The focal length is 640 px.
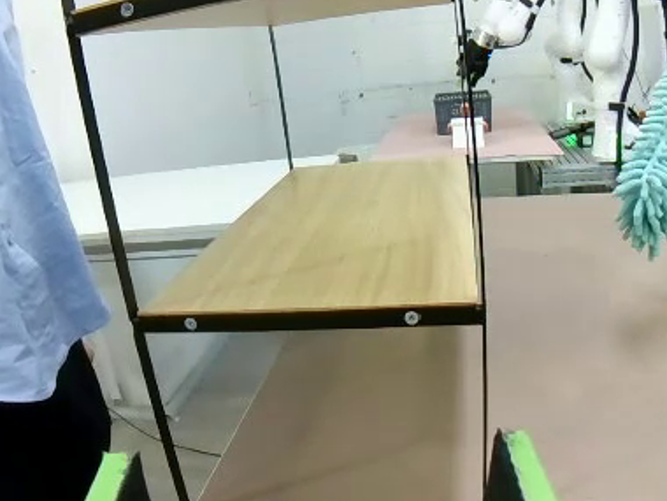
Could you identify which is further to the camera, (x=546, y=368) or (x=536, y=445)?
(x=546, y=368)

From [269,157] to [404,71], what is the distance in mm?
923

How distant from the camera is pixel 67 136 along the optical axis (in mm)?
1943

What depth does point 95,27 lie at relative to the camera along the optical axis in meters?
0.310

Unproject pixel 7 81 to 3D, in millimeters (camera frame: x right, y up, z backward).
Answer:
(-356, 190, -624)

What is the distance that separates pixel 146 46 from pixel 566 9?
1.729 m

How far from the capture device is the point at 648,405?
0.478 m

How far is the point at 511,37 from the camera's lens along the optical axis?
1.859 m

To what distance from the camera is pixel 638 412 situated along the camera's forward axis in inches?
18.54

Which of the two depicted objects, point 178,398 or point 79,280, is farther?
point 178,398

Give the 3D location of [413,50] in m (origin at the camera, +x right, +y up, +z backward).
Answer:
(0.464, 1.124, -3.458)

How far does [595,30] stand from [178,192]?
1357 millimetres

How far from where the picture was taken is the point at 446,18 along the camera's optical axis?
3.356 metres

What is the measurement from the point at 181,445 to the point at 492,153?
134.4 cm

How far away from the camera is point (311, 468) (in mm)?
462

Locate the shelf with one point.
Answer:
(322, 239)

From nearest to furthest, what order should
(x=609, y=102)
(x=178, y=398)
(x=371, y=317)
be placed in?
(x=371, y=317), (x=609, y=102), (x=178, y=398)

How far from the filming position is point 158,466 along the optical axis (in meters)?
1.841
